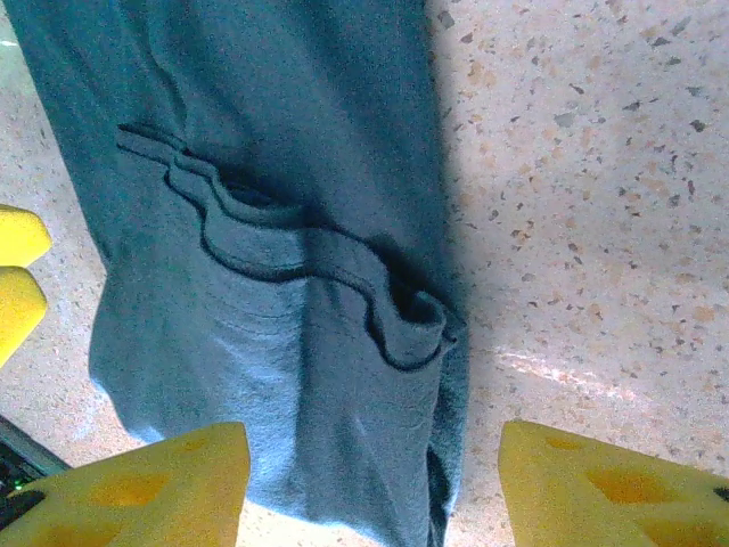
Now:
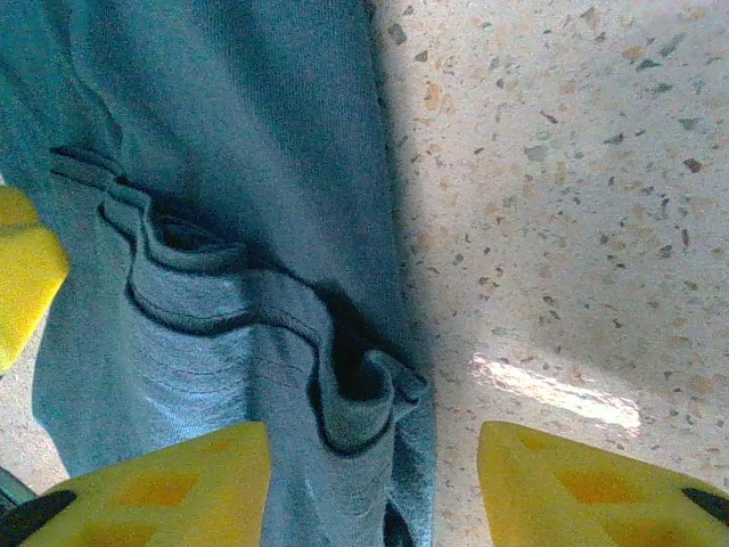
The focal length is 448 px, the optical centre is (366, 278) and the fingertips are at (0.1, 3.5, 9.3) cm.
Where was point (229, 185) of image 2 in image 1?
[288, 154]
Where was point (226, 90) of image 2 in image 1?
[294, 66]
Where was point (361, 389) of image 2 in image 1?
[419, 315]
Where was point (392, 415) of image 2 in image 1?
[440, 345]
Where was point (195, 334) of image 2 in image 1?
[264, 280]
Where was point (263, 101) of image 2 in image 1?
[329, 76]
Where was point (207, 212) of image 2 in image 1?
[265, 179]
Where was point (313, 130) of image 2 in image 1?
[372, 102]
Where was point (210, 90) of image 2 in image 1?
[278, 69]
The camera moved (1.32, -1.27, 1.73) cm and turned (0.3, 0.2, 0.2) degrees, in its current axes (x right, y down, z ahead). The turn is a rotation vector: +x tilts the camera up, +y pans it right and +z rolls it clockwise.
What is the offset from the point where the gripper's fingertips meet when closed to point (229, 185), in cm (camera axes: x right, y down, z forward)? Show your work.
In image 1: (288, 154)
Lens distortion: small
Corrected for the turn = (288, 154) rotated by (-0.3, -0.2, -0.2) degrees = (286, 157)
Shift in x = 286 - 229 = 57 px
Pixels from centre = 286 - 366 = -80 px
Depth = (focal length * move right - pixels from centre * move ahead) / shift = (448 * 1.32 - (-80) * 1.73) / 57 = (591.36 - (-138.4)) / 57 = 729.76 / 57 = 12.8 cm
Right of the camera = (x - centre x) * depth / focal length = (229 - 366) * 12.8 / 448 = -3.9 cm
Down from the camera = (y - centre y) * depth / focal length = (185 - 278) * 12.8 / 448 = -2.7 cm
Offset = (right, down, depth) - fingertips = (-3.9, -2.7, 12.8) - (0.1, 3.5, 9.3) = (-4.0, -6.2, 3.5) cm
Between the fingers? no
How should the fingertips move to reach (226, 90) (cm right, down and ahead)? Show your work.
In image 1: (294, 66)
Lens distortion: small
Corrected for the turn = (294, 66) rotated by (-0.3, -0.2, -0.2) degrees = (292, 69)
Shift in x = 292 - 226 = 66 px
Pixels from centre = 292 - 366 = -74 px
Depth = (focal length * move right - pixels from centre * move ahead) / shift = (448 * 1.32 - (-74) * 1.73) / 66 = (591.36 - (-128.02)) / 66 = 719.38 / 66 = 10.9 cm
Right of the camera = (x - centre x) * depth / focal length = (226 - 366) * 10.9 / 448 = -3.4 cm
Down from the camera = (y - centre y) * depth / focal length = (90 - 278) * 10.9 / 448 = -4.6 cm
Offset = (right, down, depth) - fingertips = (-3.4, -4.6, 10.9) - (0.1, 3.5, 9.3) = (-3.5, -8.1, 1.6) cm
Between the fingers? no
